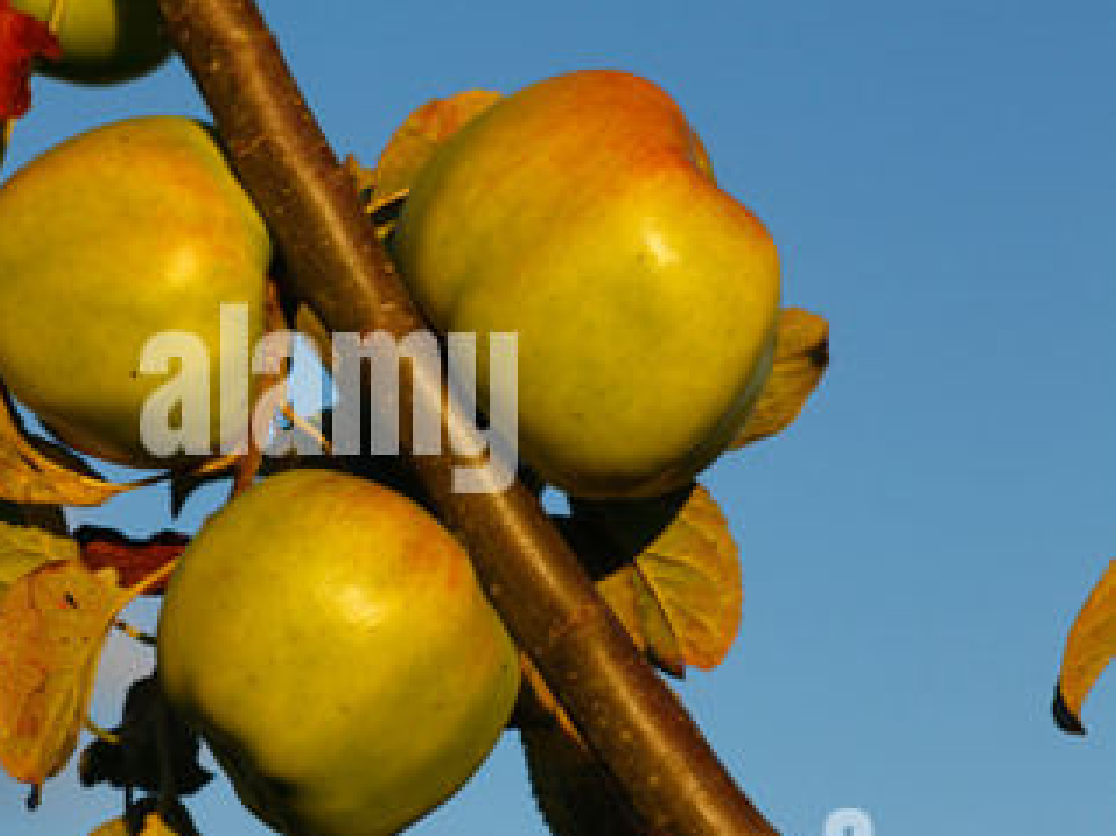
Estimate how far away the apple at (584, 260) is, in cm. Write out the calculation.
Endpoints: (488, 109), (718, 458)
True size ≈ 7.9 cm
Apparent size = √((718 - 488)² + (458 - 109)²) = 418 px
Focal length ≈ 3400 px
Distance = focal length × true size / apparent size = 3400 × 7.9 / 418 = 64.3 cm
